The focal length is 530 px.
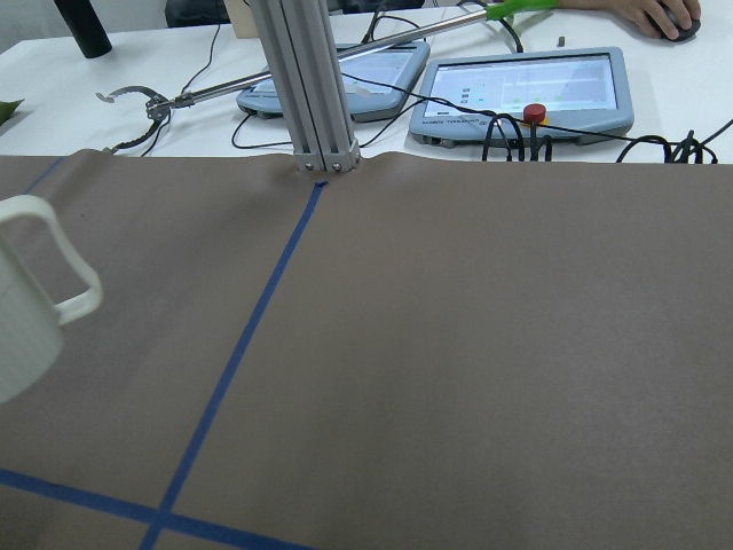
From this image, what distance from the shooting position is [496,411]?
1.177 feet

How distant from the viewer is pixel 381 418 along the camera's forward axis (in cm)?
37.0

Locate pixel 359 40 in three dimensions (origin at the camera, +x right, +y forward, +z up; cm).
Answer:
(-1.8, 105.7, 46.4)

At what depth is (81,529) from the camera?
35.0cm

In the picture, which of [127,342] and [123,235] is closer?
[127,342]

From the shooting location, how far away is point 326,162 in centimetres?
57.2

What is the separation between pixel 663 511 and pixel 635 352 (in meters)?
0.109

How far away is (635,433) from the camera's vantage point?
0.332 metres

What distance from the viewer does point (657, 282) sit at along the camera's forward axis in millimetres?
409

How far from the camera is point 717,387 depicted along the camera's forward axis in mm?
344

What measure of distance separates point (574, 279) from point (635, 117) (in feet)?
1.394

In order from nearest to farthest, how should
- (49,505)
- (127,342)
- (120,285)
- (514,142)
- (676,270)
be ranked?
(49,505), (676,270), (127,342), (120,285), (514,142)

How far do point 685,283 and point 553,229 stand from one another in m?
0.111

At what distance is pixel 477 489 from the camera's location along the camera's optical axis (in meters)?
0.326

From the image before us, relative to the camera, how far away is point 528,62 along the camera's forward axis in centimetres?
83.5

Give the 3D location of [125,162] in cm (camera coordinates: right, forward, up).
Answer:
(-31.2, 68.1, 14.3)

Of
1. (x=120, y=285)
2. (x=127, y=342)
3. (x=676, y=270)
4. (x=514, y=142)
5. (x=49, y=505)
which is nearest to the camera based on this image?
(x=49, y=505)

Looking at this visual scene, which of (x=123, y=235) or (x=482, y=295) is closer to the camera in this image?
(x=482, y=295)

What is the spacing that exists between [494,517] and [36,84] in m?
1.368

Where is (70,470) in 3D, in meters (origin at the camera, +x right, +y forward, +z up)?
(-0.216, 0.383, -0.143)

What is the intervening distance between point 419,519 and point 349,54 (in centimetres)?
82.0

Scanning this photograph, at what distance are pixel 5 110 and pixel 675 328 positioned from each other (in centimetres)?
126.0

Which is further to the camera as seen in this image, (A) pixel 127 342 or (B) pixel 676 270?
(A) pixel 127 342
